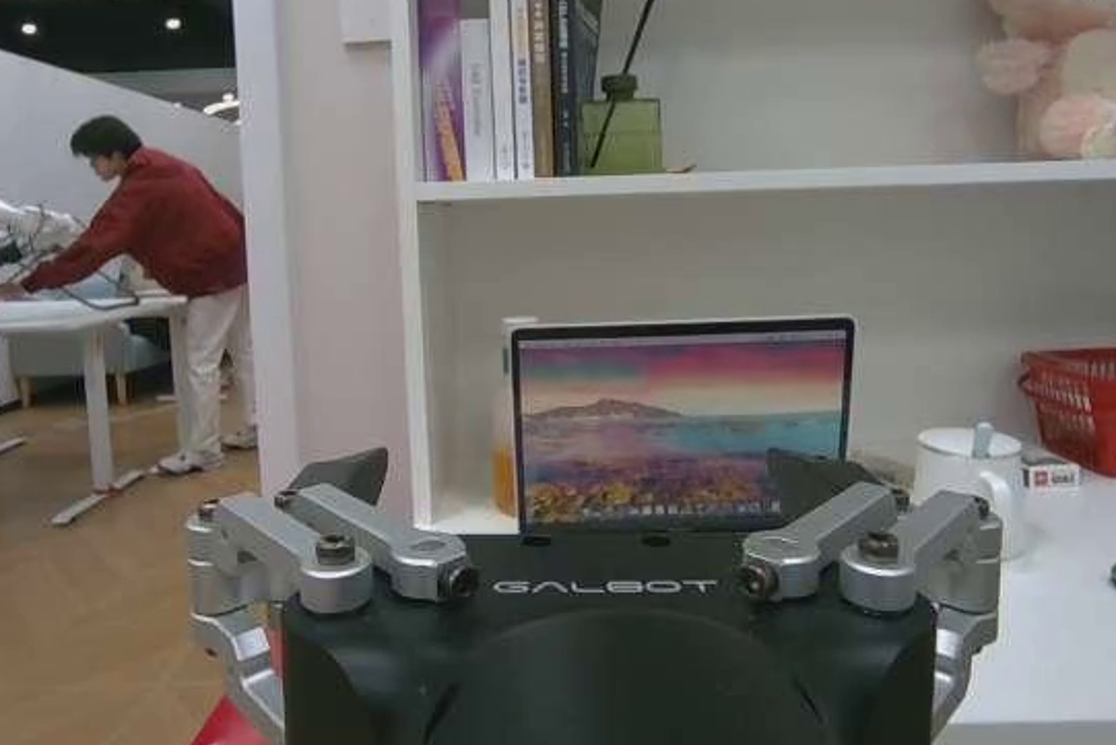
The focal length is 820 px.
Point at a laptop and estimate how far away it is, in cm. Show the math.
Pixel: (650, 422)
Opposite edges: (516, 430), (846, 422)
Apparent size = sqrt((846 - 516)**2 + (430 - 422)**2) = 330 px
Actual size ~ 29.4 cm
Distance from the camera = focal length * actual size / apparent size = 820 * 29.4 / 330 = 73.1 cm
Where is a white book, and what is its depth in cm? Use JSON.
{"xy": [477, 81], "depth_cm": 84.5}
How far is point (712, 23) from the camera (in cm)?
101.3
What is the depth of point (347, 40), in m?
1.03
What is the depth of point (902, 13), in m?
1.01
